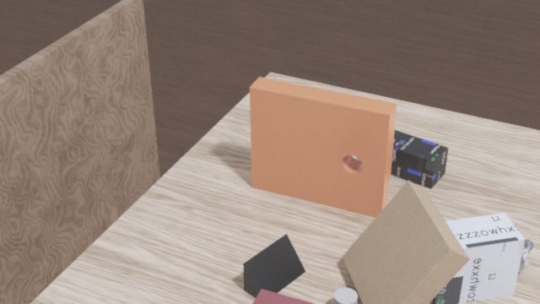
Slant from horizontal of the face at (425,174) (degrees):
90
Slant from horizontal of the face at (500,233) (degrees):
0
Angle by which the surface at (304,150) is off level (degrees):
90
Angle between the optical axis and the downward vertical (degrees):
57
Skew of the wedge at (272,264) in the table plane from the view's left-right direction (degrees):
47
